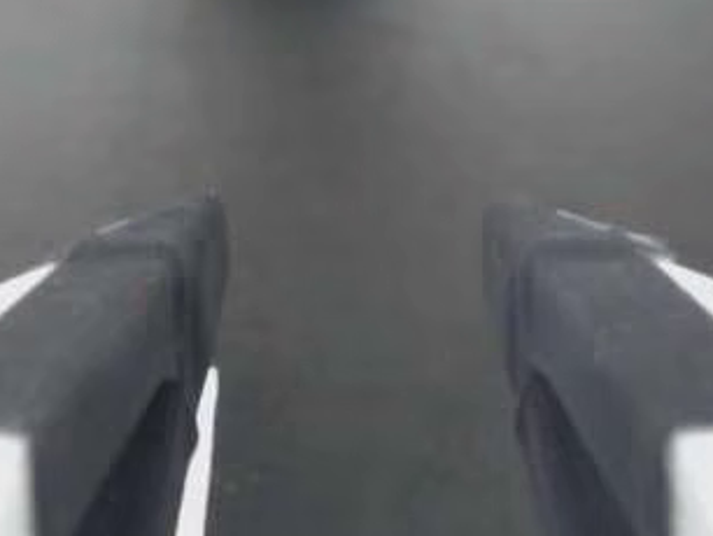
Estimate the distance from the camera to the spot at <443, 511>.
A. 0.377 metres B. 0.756 metres
=> A
Estimate the distance from the camera to the spot at <401, 266>.
A. 0.103 metres B. 0.433 metres C. 0.211 metres
=> B
Estimate the distance from the camera to the spot at <385, 196>.
A. 0.660 metres B. 0.453 metres
=> B
Estimate the distance from the camera to the spot at <234, 17>.
A. 0.235 metres B. 0.512 metres C. 1.116 metres D. 0.108 metres
=> B
Estimate the distance from the camera to the spot at <404, 134>.
A. 0.766 metres B. 0.472 metres
=> B
Estimate the distance from the camera to the spot at <287, 1>.
A. 1.589 metres B. 0.296 metres C. 0.908 metres D. 0.518 metres
=> D
depth from camera for the spot at <436, 378>
A. 0.405 metres B. 0.252 metres
=> A
